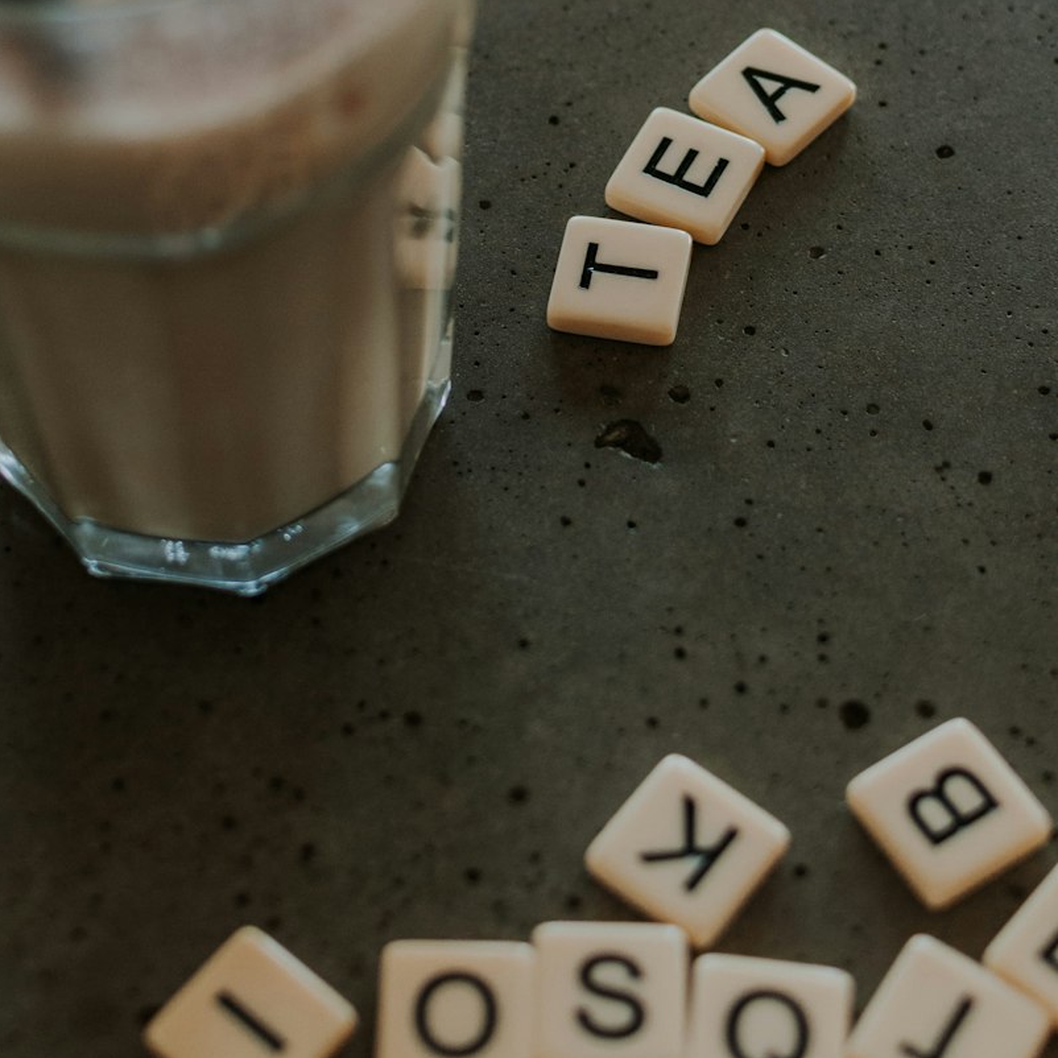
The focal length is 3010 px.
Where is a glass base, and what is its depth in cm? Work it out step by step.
Position in the image: (236, 556)
Edges: (69, 544), (403, 491)
Size in pixels = √((403 - 69)² + (544 - 491)²) = 338 px
Physical size ≈ 4.7 cm
Depth = focal length · physical size / size in pixels = 3010 · 4.7 / 338 = 41.9 cm
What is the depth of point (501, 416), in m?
0.432
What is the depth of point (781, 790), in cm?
39.9
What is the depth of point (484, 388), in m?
0.435
